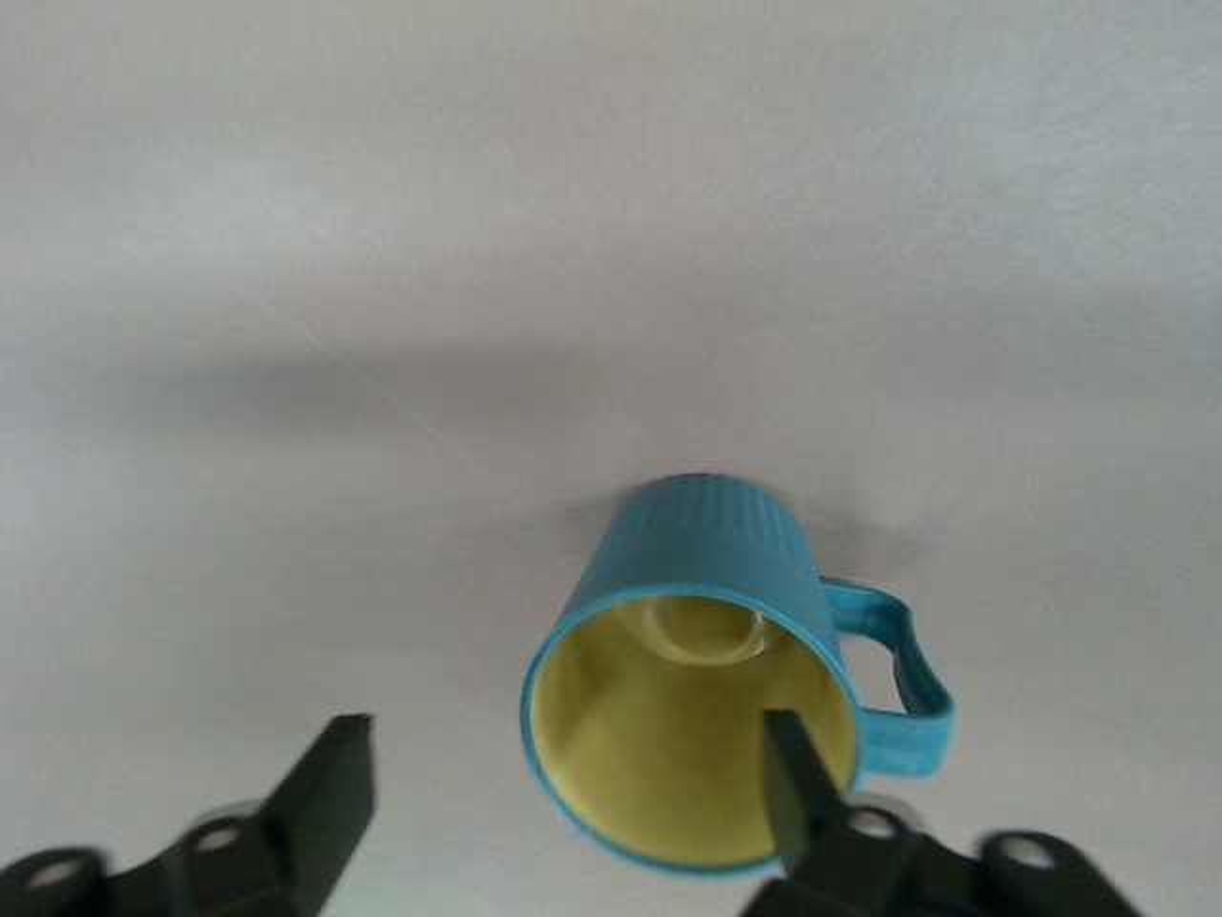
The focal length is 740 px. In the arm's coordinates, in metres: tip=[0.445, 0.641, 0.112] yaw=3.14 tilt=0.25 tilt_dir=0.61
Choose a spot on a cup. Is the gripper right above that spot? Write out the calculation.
Cup: pixel (701, 621)
Where the gripper would land: (646, 545)
Offset right in the picture ≈ 0.022 m
Offset up in the picture ≈ -0.020 m
Picture right, in the arm's axes = (cos(yaw), sin(yaw)) = (cos(3.14), sin(3.14)) = (-1.000, 0.002)
Picture up, in the arm's axes = (-sin(yaw), cos(yaw)) = (-0.002, -1.000)
Move = offset right × picture right + offset up × picture up = 0.022 × (-1.000, 0.002) + (-0.020) × (-0.002, -1.000) = (-0.022, 0.020) m
Target = tip + move = (0.445, 0.641) + (-0.022, 0.020) = (0.423, 0.661) m
Length of the move = √((-0.022)² + 0.020²) = 0.030 m
Lined up (within 0.02 m)? 0.030 ≥ 0.02, so no
